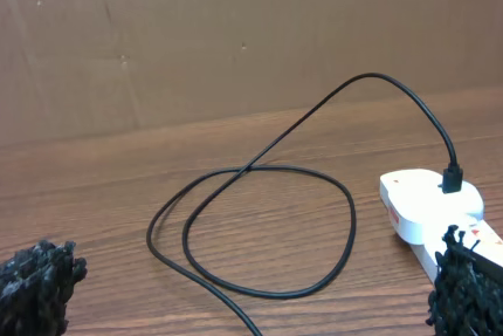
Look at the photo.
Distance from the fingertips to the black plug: 25.4 cm.
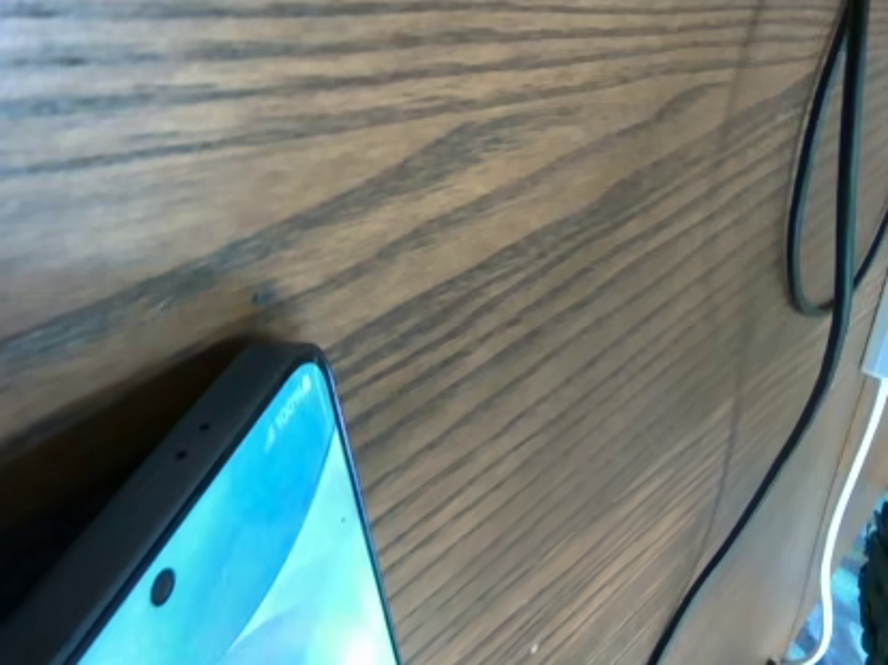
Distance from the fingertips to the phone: 4.0 cm.
